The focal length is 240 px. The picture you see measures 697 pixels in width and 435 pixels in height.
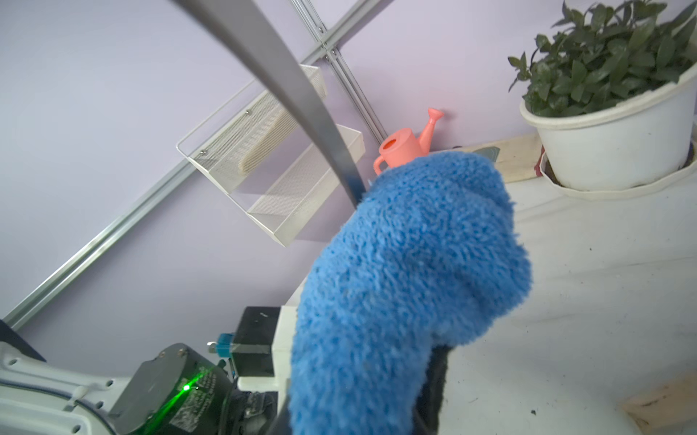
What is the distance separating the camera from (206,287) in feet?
1.981

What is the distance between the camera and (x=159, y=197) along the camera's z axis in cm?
52.5

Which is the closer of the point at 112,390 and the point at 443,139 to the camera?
the point at 112,390

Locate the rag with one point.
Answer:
(407, 282)

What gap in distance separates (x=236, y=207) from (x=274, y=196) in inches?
3.87

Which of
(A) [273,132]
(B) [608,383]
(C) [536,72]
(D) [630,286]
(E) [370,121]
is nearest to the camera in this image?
(B) [608,383]

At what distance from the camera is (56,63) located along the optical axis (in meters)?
0.438

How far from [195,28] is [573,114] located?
0.714m

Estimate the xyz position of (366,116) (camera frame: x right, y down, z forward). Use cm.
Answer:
(7.5, -29.6, 80.7)

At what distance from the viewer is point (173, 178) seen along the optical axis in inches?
21.21

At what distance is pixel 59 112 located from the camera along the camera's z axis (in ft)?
1.460

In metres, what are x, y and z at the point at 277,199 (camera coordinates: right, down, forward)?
(-0.177, -0.032, 0.646)

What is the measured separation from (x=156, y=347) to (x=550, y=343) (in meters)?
0.736

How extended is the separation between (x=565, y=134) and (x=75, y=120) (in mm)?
804

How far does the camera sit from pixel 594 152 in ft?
1.005

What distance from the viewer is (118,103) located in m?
0.487

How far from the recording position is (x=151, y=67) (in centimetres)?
50.9

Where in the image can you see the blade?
(294,86)

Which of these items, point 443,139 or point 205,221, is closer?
point 205,221
